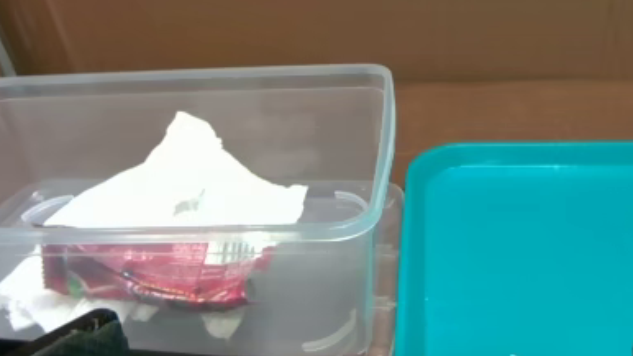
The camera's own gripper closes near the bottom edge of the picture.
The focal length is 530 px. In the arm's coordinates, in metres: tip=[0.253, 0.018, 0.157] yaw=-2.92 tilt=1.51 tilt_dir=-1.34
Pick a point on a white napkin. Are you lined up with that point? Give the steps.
White napkin: pixel (191, 189)
Spot straight below the gripper: below the picture
Gap right in the picture: about -0.135 m
Gap up in the picture: about 0.228 m
Picture right, in the arm's axes = (cos(yaw), sin(yaw)) = (cos(-2.92), sin(-2.92)) = (-0.976, -0.220)
Picture up, in the arm's axes = (-sin(yaw), cos(yaw)) = (0.220, -0.976)
Move = gap right * picture right + gap up * picture up = -0.135 * (-0.976, -0.220) + 0.228 * (0.220, -0.976) = (0.182, -0.193) m
New position = tip + move = (0.253, 0.018) + (0.182, -0.193) = (0.435, -0.175) m
Length of the move = sqrt(0.182^2 + (-0.193)^2) = 0.265 m
Lined up (within 0.02 m)? 0.265 >= 0.02, so no
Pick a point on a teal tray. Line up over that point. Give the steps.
Teal tray: pixel (576, 238)
Spot straight below the gripper: below the picture
Gap right in the picture: about 0.123 m
Gap up in the picture: about 0.219 m
Picture right, in the arm's axes = (cos(yaw), sin(yaw)) = (cos(-2.92), sin(-2.92)) = (-0.976, -0.220)
Picture up, in the arm's axes = (-sin(yaw), cos(yaw)) = (0.220, -0.976)
Move = gap right * picture right + gap up * picture up = 0.123 * (-0.976, -0.220) + 0.219 * (0.220, -0.976) = (-0.072, -0.241) m
New position = tip + move = (0.253, 0.018) + (-0.072, -0.241) = (0.181, -0.223) m
Length of the move = sqrt((-0.072)^2 + (-0.241)^2) = 0.252 m
Lined up to begin with (within 0.02 m)? 0.252 >= 0.02, so no
